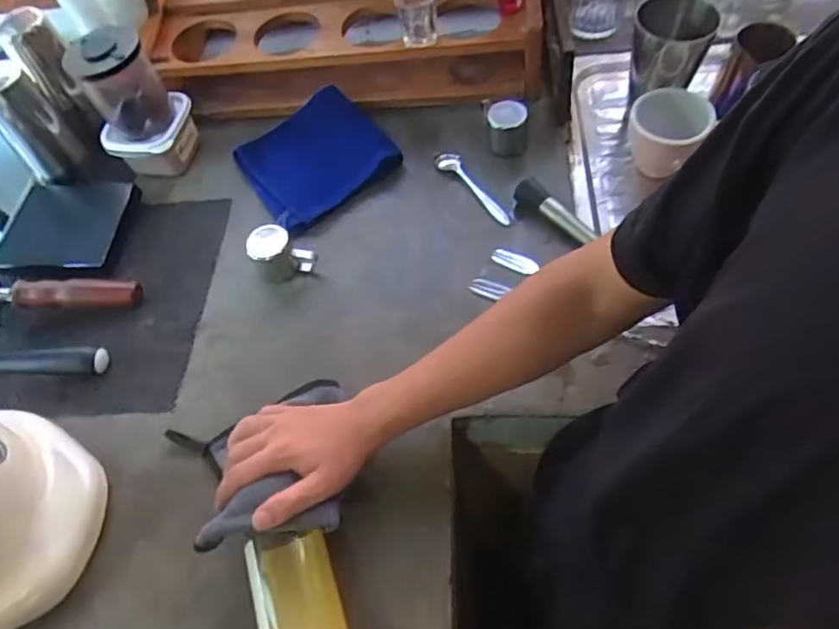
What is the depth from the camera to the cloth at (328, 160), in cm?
75.9
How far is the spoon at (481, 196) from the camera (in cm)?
72.0
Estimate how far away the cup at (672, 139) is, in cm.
69.0
